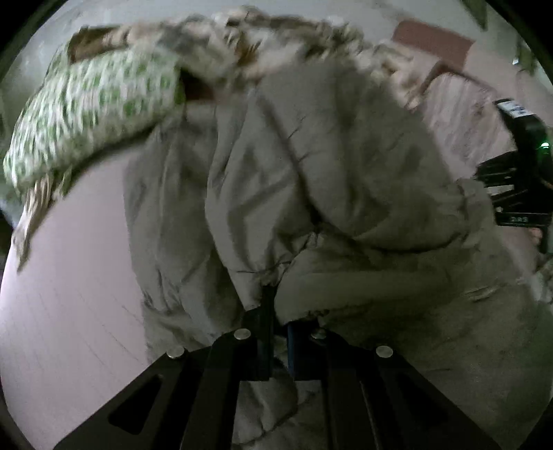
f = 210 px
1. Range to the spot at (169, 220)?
Somewhere near 0.165 meters.
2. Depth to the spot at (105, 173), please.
The depth is 0.316 meters.
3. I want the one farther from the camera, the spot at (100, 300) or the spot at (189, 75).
The spot at (189, 75) is more distant.
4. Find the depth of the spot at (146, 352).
I'd say 0.170 meters.
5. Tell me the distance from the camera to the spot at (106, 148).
Close to 0.357 meters.
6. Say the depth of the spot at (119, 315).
Roughly 0.189 meters from the viewpoint.
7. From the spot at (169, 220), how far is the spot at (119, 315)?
The distance is about 0.146 meters.
